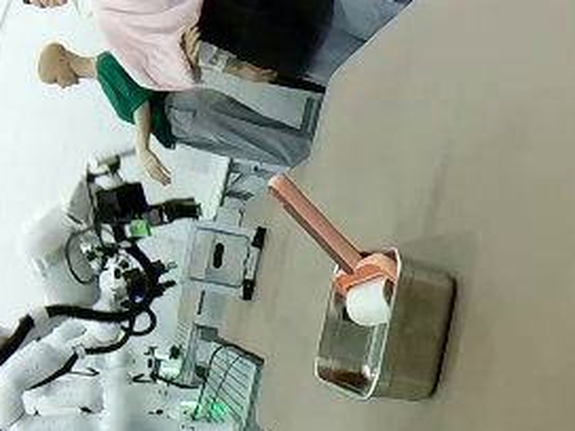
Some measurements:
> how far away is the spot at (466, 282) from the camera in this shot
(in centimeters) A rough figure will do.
approximately 60 cm
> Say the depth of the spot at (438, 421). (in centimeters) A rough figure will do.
approximately 58 cm
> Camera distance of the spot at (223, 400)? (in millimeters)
approximately 2700 mm
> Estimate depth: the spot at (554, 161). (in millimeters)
approximately 511 mm
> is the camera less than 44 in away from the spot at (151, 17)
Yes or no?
no
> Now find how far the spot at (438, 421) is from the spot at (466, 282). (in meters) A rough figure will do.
approximately 0.11 m
